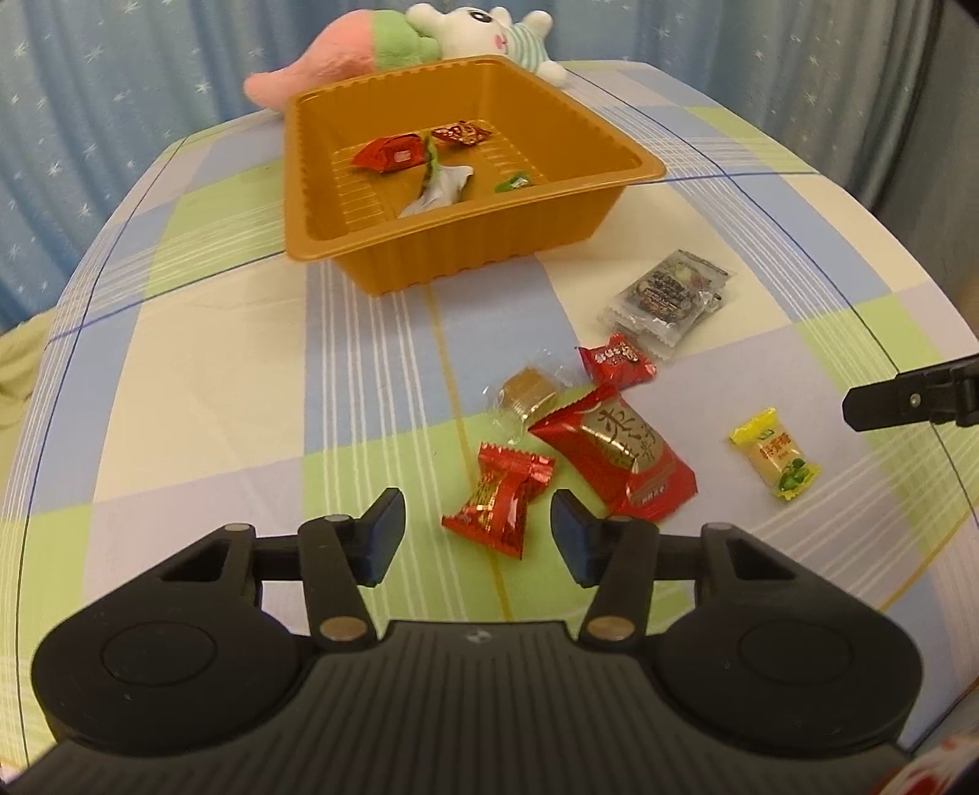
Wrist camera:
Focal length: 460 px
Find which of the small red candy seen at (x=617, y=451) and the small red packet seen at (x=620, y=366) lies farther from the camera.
small red packet

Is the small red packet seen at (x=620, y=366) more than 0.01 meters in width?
yes

